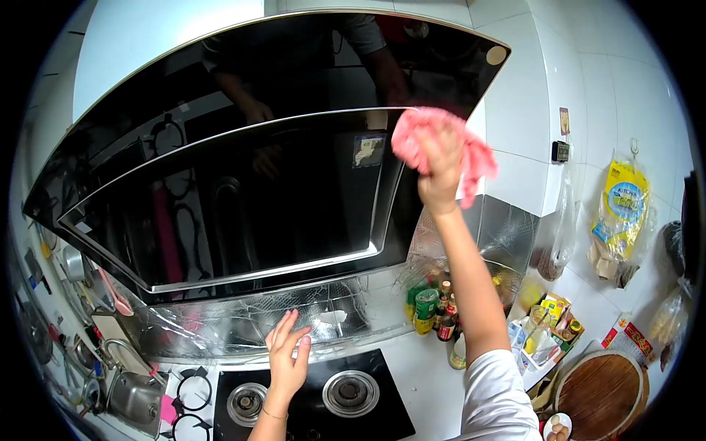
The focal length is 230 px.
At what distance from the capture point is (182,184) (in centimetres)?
90.4

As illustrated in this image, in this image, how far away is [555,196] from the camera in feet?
1.57

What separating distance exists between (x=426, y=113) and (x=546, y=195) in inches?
20.34

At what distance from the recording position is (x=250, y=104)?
18.96 inches

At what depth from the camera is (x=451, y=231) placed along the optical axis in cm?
33.1

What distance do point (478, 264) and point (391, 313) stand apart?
0.61 metres

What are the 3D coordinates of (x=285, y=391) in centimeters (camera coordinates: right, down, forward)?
(-11.8, 28.1, 30.1)

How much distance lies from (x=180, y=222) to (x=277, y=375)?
103.9 cm

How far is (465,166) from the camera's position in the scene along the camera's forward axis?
30.1cm

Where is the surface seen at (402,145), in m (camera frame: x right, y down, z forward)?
(0.062, -0.105, 0.270)

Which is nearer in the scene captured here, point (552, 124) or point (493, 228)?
point (552, 124)

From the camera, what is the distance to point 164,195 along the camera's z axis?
879 millimetres

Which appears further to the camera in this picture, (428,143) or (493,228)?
(493,228)

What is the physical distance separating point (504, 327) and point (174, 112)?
55.30 inches

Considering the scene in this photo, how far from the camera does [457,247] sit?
0.33 m

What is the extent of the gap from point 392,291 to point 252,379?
689 millimetres

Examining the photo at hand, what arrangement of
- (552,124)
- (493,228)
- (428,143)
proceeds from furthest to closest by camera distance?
1. (493,228)
2. (552,124)
3. (428,143)

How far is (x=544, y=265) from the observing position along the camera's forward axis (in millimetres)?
537

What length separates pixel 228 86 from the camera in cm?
49.1

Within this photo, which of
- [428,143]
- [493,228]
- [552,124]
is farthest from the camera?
[493,228]

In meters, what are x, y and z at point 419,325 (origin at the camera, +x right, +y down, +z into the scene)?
(0.262, 0.386, 0.810)

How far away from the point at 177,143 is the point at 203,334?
890 millimetres
